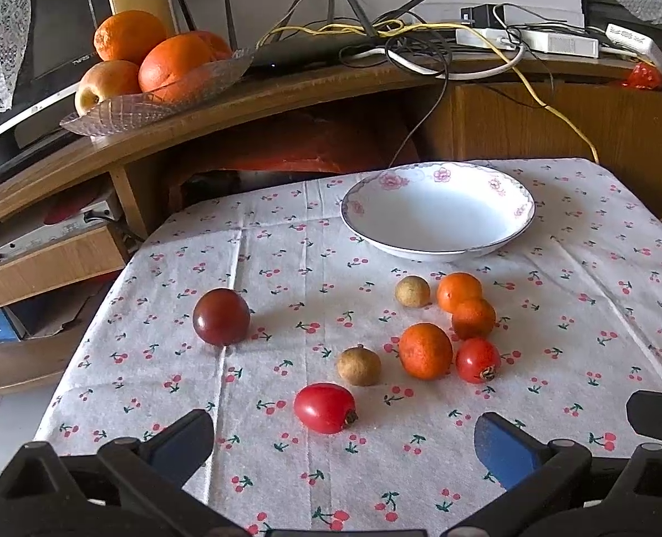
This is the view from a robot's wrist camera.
1. Can you tell me which is farther away, the surface at (592, 482) or the dark round fruit at (220, 317)?
The dark round fruit at (220, 317).
2. Can you tell me which is farther away, the white bowl at (438, 210) or the bench at (592, 289)?
The white bowl.
3. Can you tell me which is farther away, the surface at (352, 65) or the surface at (447, 507)?
The surface at (352, 65).
